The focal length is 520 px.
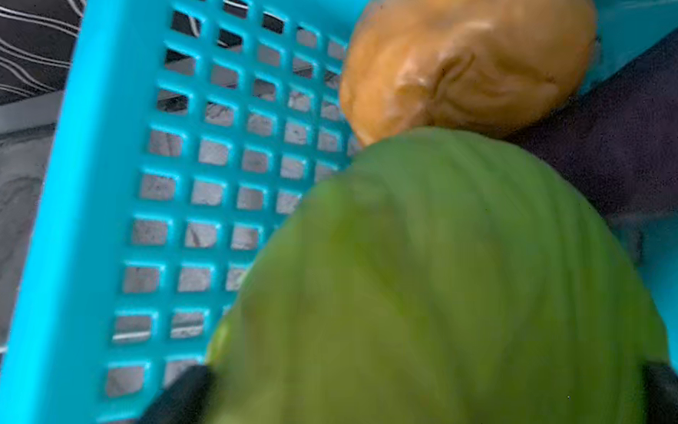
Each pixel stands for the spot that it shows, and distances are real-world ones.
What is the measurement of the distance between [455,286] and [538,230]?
1.8 centimetres

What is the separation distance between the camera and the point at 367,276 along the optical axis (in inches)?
3.10

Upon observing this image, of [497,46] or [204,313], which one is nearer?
[497,46]

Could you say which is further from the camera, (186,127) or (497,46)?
(186,127)

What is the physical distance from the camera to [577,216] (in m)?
0.09

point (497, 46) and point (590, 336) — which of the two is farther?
point (497, 46)

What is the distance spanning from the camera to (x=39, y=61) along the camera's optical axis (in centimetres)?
33.6

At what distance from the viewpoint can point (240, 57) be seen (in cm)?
15.5

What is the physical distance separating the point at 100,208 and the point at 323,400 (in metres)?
0.08

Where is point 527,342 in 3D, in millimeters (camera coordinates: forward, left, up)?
(76, -28, -18)

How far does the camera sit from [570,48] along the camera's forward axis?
0.12 meters

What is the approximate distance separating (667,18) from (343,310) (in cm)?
14.8

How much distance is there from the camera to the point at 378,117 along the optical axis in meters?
0.15

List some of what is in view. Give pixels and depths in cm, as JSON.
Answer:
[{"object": "brown tuber", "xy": [474, 28], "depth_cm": 12.8}]

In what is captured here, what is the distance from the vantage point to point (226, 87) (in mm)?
155

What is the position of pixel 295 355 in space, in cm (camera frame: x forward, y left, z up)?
(7.8, 0.5, -1.7)

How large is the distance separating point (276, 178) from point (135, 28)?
2.27 inches

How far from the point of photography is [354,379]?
0.07 m
